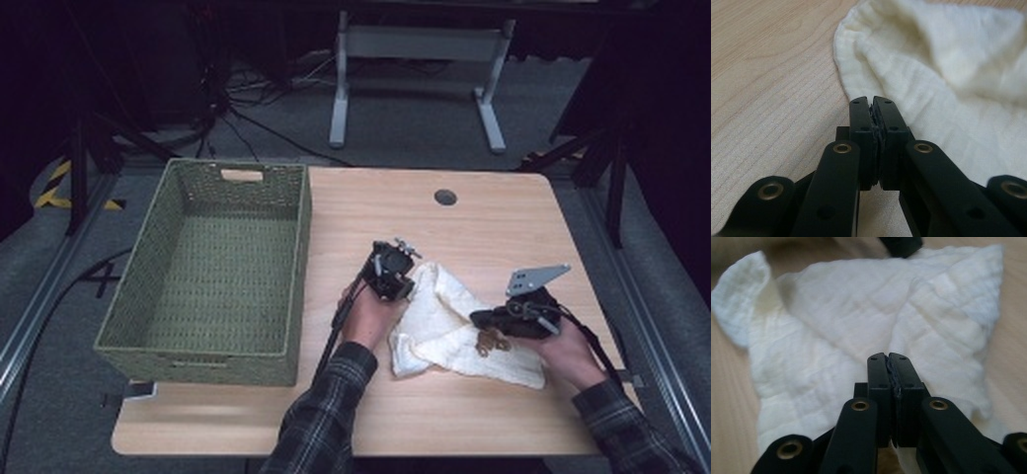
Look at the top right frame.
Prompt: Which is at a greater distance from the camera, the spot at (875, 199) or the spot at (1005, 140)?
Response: The spot at (1005, 140)

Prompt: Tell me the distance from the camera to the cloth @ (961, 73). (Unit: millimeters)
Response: 117 mm

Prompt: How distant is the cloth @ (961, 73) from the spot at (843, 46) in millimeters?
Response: 68 mm

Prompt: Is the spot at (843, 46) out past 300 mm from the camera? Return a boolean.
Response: False

